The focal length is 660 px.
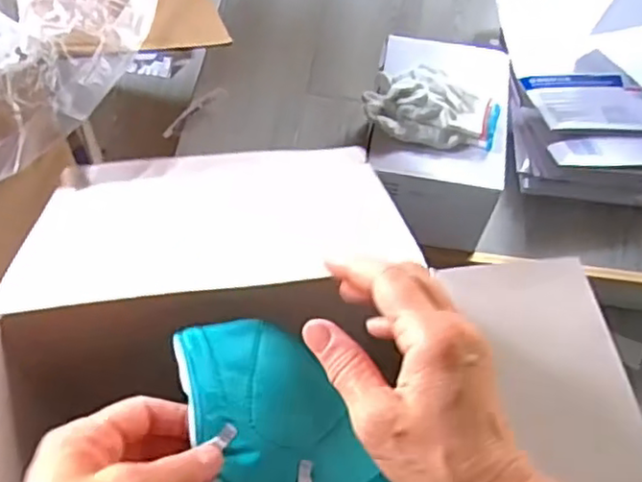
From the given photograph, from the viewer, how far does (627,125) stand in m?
1.01

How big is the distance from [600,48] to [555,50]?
0.242 ft

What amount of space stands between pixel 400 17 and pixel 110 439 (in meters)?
1.06

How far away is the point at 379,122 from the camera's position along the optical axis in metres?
0.89

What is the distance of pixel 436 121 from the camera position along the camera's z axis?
2.922 feet

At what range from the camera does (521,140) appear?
3.483 ft

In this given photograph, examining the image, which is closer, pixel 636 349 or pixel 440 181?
pixel 440 181

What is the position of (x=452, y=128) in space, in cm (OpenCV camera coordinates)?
(17.7, -15.2, 89.2)

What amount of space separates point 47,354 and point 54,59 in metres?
0.36

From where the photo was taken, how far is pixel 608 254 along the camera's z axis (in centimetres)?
101.7

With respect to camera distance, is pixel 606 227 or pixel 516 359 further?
pixel 606 227

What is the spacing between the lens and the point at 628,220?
1.01m

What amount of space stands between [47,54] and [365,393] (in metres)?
0.51

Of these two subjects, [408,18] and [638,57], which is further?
[408,18]

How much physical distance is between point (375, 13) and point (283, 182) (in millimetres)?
812

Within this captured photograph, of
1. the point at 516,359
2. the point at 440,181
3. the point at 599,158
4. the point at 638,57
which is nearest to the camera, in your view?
the point at 516,359

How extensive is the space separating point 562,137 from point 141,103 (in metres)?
0.77

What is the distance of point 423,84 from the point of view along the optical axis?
0.90 m

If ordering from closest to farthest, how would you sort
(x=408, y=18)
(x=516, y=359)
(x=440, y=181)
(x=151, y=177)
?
(x=516, y=359), (x=151, y=177), (x=440, y=181), (x=408, y=18)

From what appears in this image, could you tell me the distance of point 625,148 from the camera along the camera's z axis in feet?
3.25

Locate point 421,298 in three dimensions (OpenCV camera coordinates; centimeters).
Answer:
(5.0, 2.8, 32.6)

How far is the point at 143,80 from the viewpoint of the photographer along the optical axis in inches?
51.72

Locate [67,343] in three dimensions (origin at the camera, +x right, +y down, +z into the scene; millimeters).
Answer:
(-159, 64, 422)
